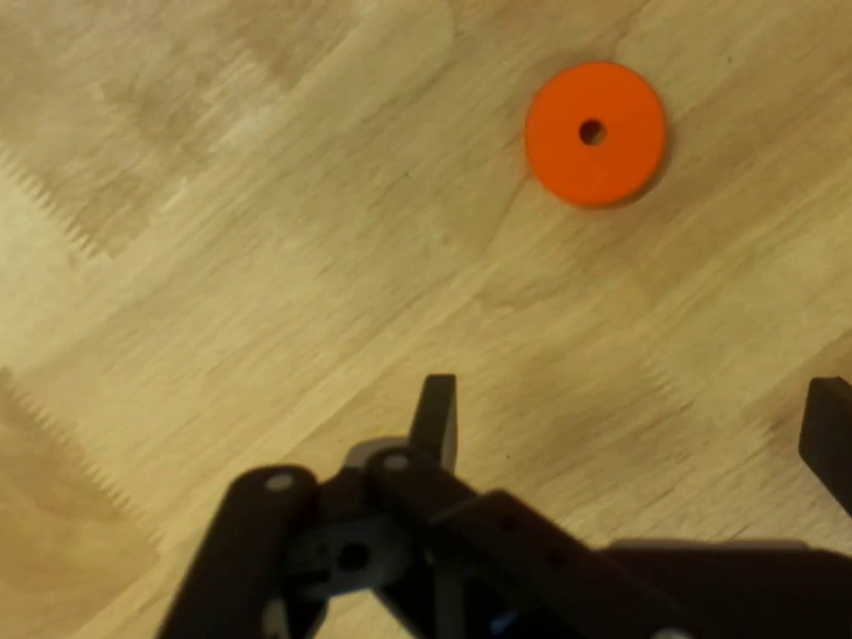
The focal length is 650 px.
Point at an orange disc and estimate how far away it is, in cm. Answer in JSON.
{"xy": [596, 118], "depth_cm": 17.5}
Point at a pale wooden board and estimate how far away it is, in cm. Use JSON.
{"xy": [253, 233], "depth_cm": 19.3}
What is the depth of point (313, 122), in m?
0.187
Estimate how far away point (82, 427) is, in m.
0.207
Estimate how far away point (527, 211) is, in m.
0.187
